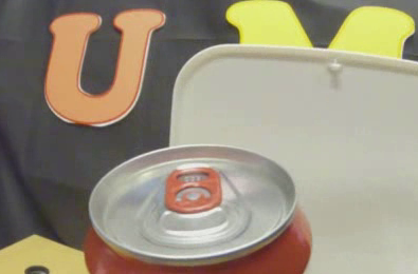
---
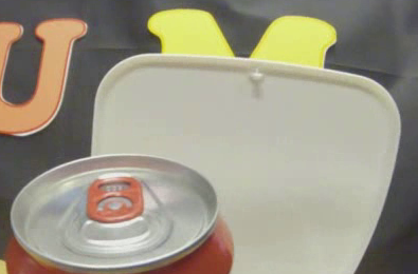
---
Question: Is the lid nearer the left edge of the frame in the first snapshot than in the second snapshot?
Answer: no

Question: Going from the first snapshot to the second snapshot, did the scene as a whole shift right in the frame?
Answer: no

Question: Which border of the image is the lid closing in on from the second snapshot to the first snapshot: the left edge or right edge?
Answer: right edge

